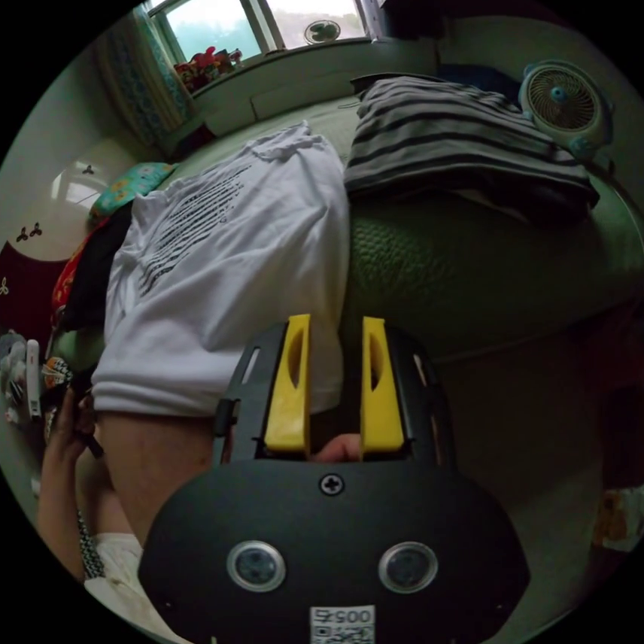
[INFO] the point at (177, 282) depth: 20.8 centimeters.
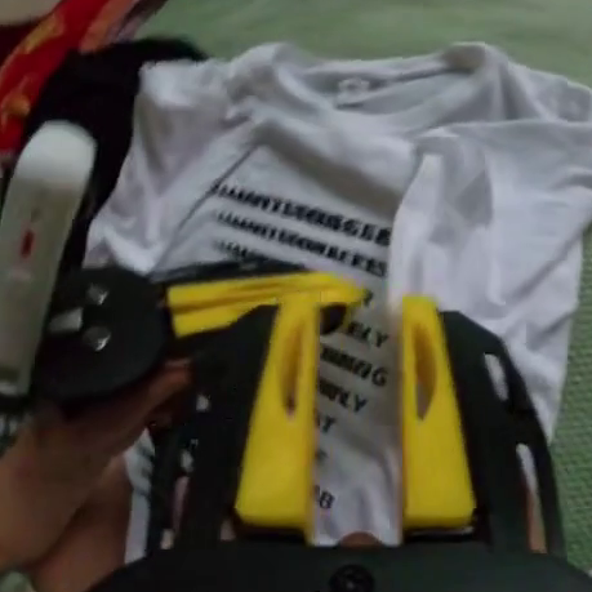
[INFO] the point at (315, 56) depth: 39.8 centimeters.
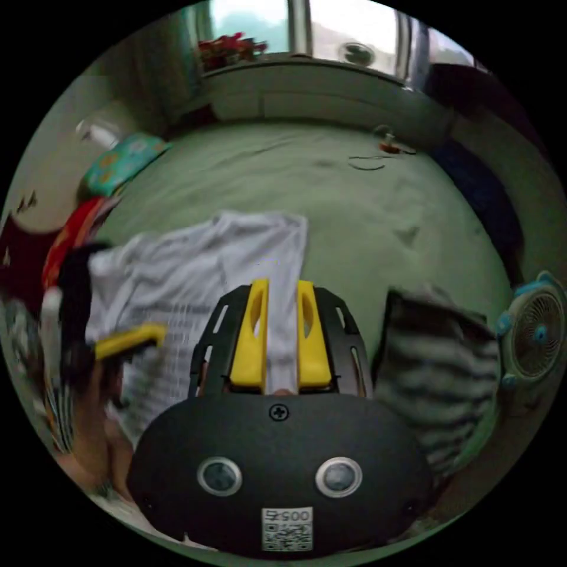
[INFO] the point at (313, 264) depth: 31.9 centimeters.
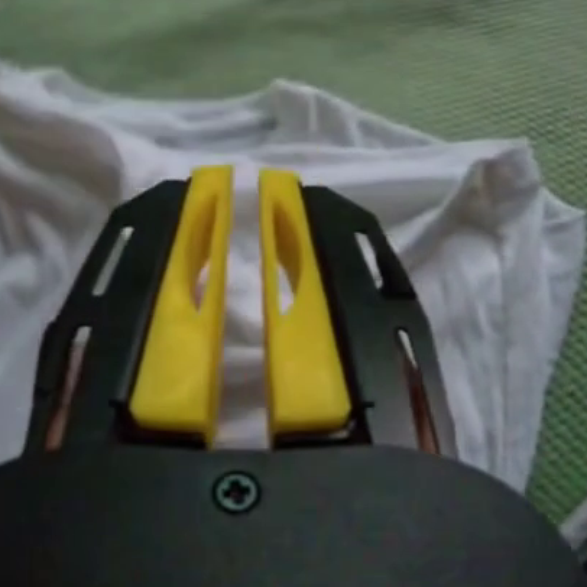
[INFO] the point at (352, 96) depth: 26.3 centimeters.
